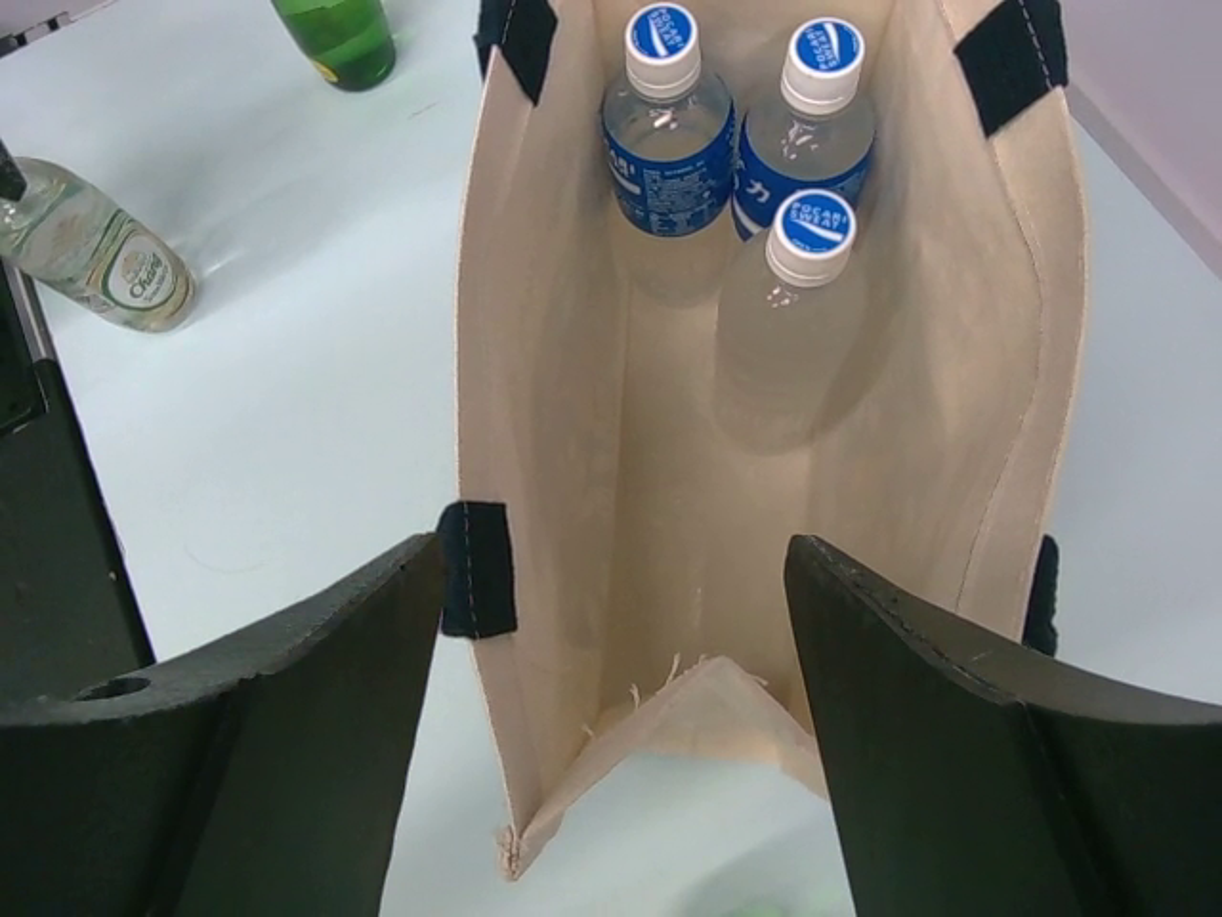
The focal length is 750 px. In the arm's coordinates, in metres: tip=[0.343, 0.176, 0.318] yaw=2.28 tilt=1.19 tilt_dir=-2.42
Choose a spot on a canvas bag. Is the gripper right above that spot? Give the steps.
Canvas bag: pixel (613, 535)
Going straight down, the gripper lands at: (649, 645)
Gap right in the image ~ -0.020 m
Gap up in the image ~ 0.064 m
Image right, in the arm's axes = (cos(yaw), sin(yaw)) = (cos(2.28), sin(2.28)) = (-0.651, 0.759)
Image up, in the arm's axes = (-sin(yaw), cos(yaw)) = (-0.759, -0.651)
Move = gap right * image right + gap up * image up = -0.020 * (-0.651, 0.759) + 0.064 * (-0.759, -0.651) = (-0.036, -0.057) m
Goal = tip + move = (0.343, 0.176) + (-0.036, -0.057) = (0.307, 0.119) m
Length of the move = sqrt((-0.036)**2 + (-0.057)**2) = 0.067 m
Lined up (within 0.02 m)? 0.067 >= 0.02, so no
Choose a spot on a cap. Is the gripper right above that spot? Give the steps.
Cap: pixel (821, 77)
Going straight down, the gripper lands at: (649, 645)
Gap right in the image ~ 0.076 m
Gap up in the image ~ 0.199 m
Image right, in the arm's axes = (cos(yaw), sin(yaw)) = (cos(2.28), sin(2.28)) = (-0.651, 0.759)
Image up, in the arm's axes = (-sin(yaw), cos(yaw)) = (-0.759, -0.651)
Move = gap right * image right + gap up * image up = 0.076 * (-0.651, 0.759) + 0.199 * (-0.759, -0.651) = (-0.201, -0.072) m
Goal = tip + move = (0.343, 0.176) + (-0.201, -0.072) = (0.142, 0.104) m
Length of the move = sqrt((-0.201)**2 + (-0.072)**2) = 0.214 m
Lined up (within 0.02 m)? 0.214 >= 0.02, so no
